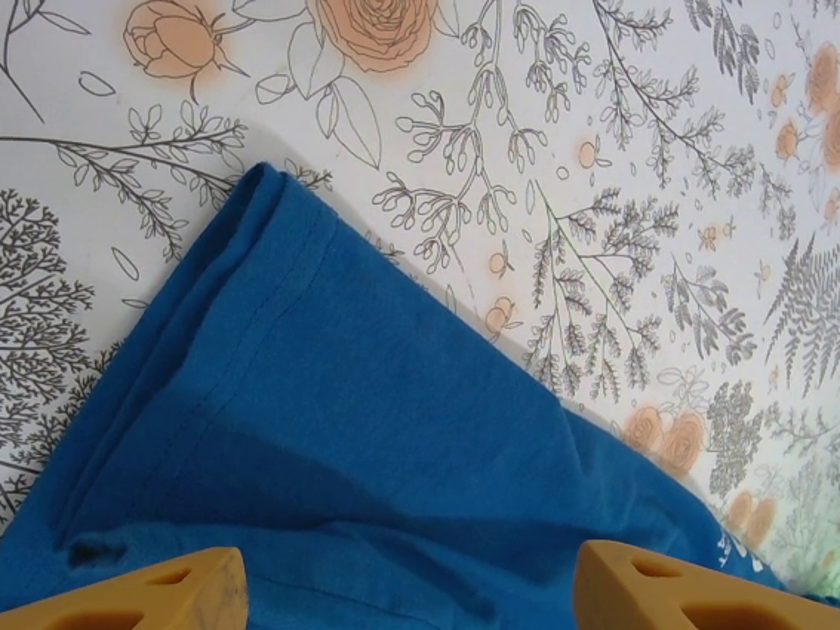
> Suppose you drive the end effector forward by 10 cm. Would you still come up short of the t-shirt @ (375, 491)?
no
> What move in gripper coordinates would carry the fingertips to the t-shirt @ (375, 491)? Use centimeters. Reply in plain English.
You'd move 1.0 cm to the left, 5.0 cm down and 8.4 cm forward.
